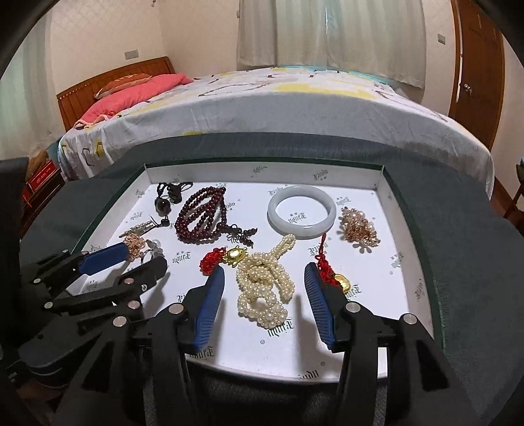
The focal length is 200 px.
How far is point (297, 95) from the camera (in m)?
0.360
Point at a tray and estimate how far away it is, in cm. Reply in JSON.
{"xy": [388, 275], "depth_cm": 14.0}
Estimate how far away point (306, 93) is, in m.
0.354
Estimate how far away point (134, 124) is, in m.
0.513
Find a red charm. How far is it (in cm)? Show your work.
Pixel: (212, 259)
Endpoints: (202, 271), (221, 247)
Size in the image = √((221 − 202)² + (271 − 247)²) = 31 px
Real size ≈ 2.6 cm
Distance from the camera = focal length × real size ÷ size in the image = 200 × 2.6 ÷ 31 = 16.8 cm
